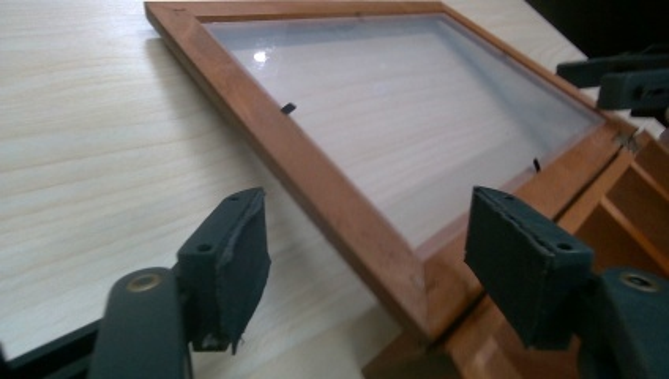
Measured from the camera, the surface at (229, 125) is 6.6 in away.
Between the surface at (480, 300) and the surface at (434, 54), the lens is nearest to the surface at (480, 300).
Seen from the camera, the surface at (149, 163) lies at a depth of 5.5 in.
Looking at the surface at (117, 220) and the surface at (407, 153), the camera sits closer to the surface at (117, 220).
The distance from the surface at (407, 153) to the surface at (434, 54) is 5.2 in.
